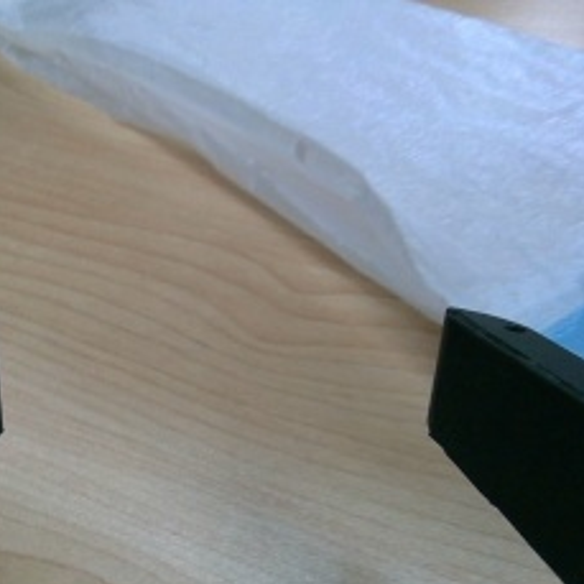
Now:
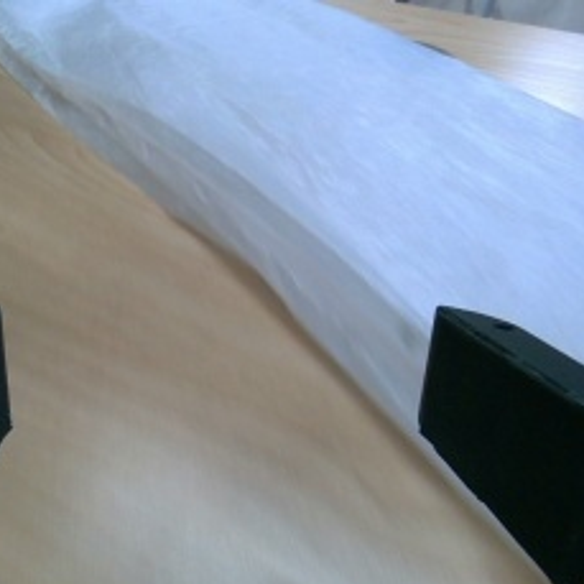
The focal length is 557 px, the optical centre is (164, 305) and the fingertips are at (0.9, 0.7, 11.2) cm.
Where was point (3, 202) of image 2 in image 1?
out of view
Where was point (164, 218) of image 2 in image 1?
[111, 121]
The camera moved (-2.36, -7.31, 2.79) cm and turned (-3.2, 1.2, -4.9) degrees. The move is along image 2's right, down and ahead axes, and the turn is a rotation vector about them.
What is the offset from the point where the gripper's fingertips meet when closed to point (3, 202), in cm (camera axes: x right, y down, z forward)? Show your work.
Match in image 1: out of view, so can't triangulate
Estimated depth ≈ 25.9 cm
Right of the camera = (x - centre x) * depth / focal length = (3 - 164) * 25.9 / 557 = -7.5 cm
Down from the camera = (y - centre y) * depth / focal length = (202 - 305) * 25.9 / 557 = -4.8 cm
Offset = (right, down, depth) - fingertips = (-7.5, -4.8, 25.9) - (0.9, 0.7, 11.2) = (-8.4, -5.5, 14.7) cm
Between the fingers? no
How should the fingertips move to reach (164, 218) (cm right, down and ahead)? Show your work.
Match in image 1: (111, 121)
Lens distortion: small
Without the rotation = (111, 121) rotated by (3.2, -1.2, 4.9) degrees = (116, 81)
Parallax in y = 81 - 218 = -137 px
Pixels from centre = 81 - 305 = -224 px
Depth = (focal length * move down - pixels from centre * move ahead) / parallax = (557 * (-7.31) - (-224) * 2.79) / (-137) = (-4071.67 - (-624.96)) / (-137) = -3446.71 / (-137) = 25.2 cm
Right of the camera = (x - centre x) * depth / focal length = (164 - 164) * 25.2 / 557 = 0.0 cm
Down from the camera = (y - centre y) * depth / focal length = (218 - 305) * 25.2 / 557 = -3.9 cm
Offset = (right, down, depth) - fingertips = (0.0, -3.9, 25.2) - (0.9, 0.7, 11.2) = (-0.9, -4.6, 14.0) cm
Between the fingers? no
